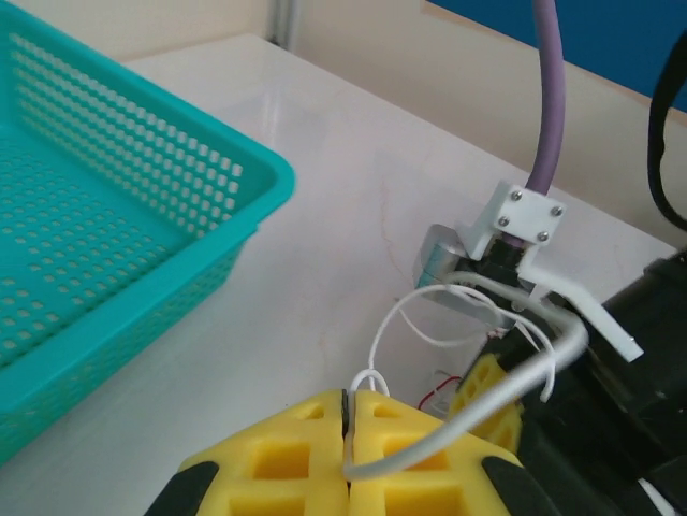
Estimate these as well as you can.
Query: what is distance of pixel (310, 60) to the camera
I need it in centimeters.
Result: ~75.7 cm.
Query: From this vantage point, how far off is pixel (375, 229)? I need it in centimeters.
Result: ~41.9 cm.
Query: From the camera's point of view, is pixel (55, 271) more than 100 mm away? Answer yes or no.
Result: Yes.
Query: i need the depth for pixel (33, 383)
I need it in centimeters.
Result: ~15.4 cm.
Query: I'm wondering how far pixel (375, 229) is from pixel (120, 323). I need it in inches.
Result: ~10.9 in.
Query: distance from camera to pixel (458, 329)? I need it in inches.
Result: ~13.9 in.
